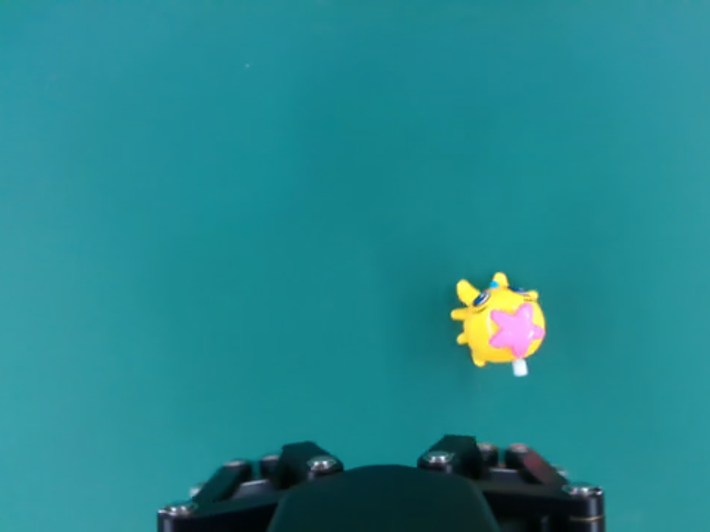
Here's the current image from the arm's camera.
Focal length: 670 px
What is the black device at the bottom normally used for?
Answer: It is used for gripping and picking up objects.
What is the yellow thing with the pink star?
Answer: A small toy creature
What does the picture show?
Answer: A small yellow toy with a pink star on it sits on a plain teal surface, with black gripper parts at the bottom edge.
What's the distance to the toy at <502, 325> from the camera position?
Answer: Roughly 0.399m.
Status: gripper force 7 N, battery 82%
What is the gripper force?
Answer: The gripper force is 7 N.
